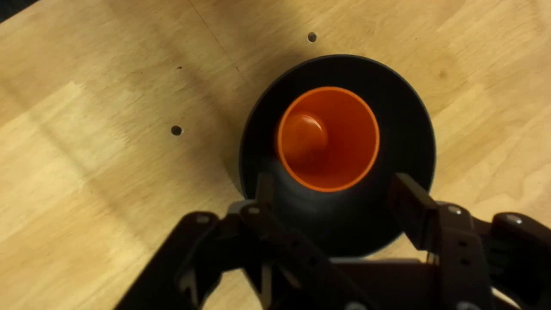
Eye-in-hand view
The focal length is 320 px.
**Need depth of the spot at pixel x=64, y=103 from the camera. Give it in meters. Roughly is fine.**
0.27 m

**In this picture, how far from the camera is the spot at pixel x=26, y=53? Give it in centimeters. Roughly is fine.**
26 cm

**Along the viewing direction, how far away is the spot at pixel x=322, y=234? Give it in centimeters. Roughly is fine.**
28 cm

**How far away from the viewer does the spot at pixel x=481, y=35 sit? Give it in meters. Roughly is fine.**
0.34 m

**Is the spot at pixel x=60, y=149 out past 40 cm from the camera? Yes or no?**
No

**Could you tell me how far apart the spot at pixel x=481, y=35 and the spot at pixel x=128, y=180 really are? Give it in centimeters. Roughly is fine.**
39 cm

